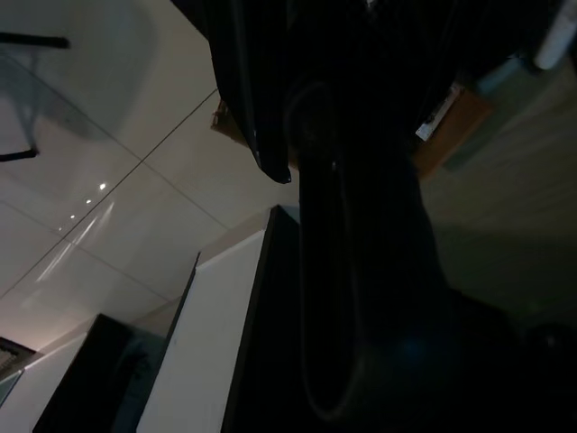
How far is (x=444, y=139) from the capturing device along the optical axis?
2.370 ft

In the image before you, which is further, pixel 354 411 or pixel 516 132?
pixel 516 132

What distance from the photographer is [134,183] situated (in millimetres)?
1015

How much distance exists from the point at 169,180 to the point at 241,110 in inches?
38.95

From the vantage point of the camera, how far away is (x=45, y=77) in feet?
2.69

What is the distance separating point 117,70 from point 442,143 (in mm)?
729

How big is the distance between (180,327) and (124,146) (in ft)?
1.67

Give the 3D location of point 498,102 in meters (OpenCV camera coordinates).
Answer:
(0.471, -0.266, 0.798)

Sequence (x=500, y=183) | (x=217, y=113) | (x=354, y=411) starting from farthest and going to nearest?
(x=500, y=183)
(x=217, y=113)
(x=354, y=411)

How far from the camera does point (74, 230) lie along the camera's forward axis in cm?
116.6

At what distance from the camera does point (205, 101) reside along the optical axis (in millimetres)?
837

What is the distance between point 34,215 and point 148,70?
66.6 cm

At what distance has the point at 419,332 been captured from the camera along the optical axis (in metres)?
0.06

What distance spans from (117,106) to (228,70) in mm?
923

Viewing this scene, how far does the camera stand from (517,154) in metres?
0.87

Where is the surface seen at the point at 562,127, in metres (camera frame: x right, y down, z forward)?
(0.636, -0.216, 0.824)

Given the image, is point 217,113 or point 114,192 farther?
point 114,192

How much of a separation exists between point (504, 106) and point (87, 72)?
95.3 cm

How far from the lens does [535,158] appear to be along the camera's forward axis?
87.2 cm

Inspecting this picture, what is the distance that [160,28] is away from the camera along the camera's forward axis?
2.454 feet

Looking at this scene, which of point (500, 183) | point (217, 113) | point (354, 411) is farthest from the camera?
point (500, 183)

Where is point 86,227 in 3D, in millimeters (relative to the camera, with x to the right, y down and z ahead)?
(-656, 22, 1152)

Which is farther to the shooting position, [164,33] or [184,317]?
[184,317]
